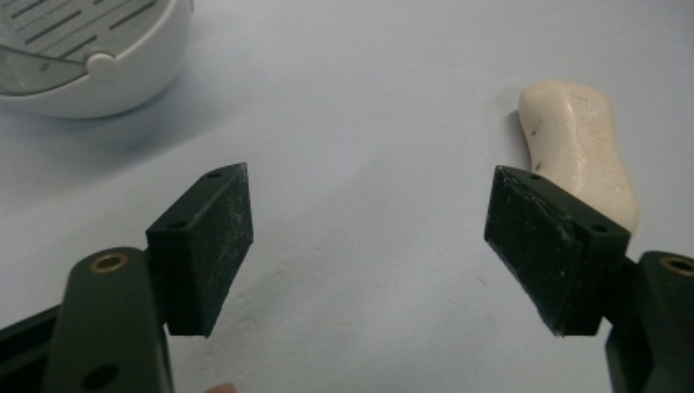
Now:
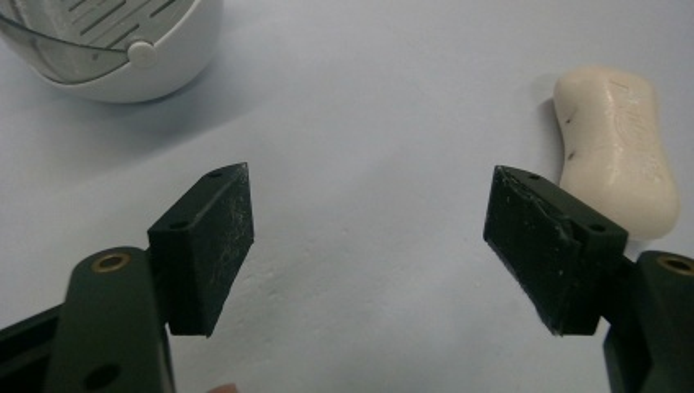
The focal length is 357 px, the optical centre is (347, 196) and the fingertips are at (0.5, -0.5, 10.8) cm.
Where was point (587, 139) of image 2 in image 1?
[552, 150]
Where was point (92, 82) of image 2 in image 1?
[41, 95]
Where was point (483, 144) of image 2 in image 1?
[454, 156]
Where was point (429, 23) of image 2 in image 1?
[395, 36]
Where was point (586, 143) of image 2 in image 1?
[552, 154]
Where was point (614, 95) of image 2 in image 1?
[575, 108]
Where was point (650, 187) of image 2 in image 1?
[612, 196]
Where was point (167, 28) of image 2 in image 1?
[132, 41]
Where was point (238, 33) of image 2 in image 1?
[203, 47]
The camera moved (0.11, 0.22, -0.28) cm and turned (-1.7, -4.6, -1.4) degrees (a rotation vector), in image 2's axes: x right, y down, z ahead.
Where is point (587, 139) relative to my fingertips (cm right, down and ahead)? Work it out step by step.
Same point in image 1: (552, 150)
Lens distortion: small
With the camera's turn undone = (552, 150) rotated by (1.7, 4.6, 1.4) degrees = (594, 142)
Shift in x = 594 - 587 = 7 px, too small to triangulate
Depth ~ 16.8 cm
Right of the camera = (x - centre x) * depth / focal length = (587 - 347) * 16.8 / 357 = 11.3 cm
Down from the camera = (y - centre y) * depth / focal length = (139 - 196) * 16.8 / 357 = -2.7 cm
Offset = (right, down, depth) - fingertips = (11.3, -2.7, 16.8) - (0.5, -0.5, 10.8) = (10.8, -2.2, 6.0) cm
If I closed now, would that point be between the fingertips? no
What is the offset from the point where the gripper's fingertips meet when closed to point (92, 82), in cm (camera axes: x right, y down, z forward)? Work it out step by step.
Same point in image 1: (41, 95)
Lens distortion: small
With the camera's turn undone = (41, 95) rotated by (1.7, 4.6, 1.4) degrees = (88, 83)
Shift in x = 88 - 92 = -4 px, too small to triangulate
Depth ~ 14.8 cm
Right of the camera = (x - centre x) * depth / focal length = (92 - 347) * 14.8 / 357 = -10.6 cm
Down from the camera = (y - centre y) * depth / focal length = (82 - 196) * 14.8 / 357 = -4.7 cm
Offset = (right, down, depth) - fingertips = (-10.6, -4.7, 14.8) - (0.5, -0.5, 10.8) = (-11.1, -4.2, 4.0) cm
If I closed now, would that point be between the fingertips? no
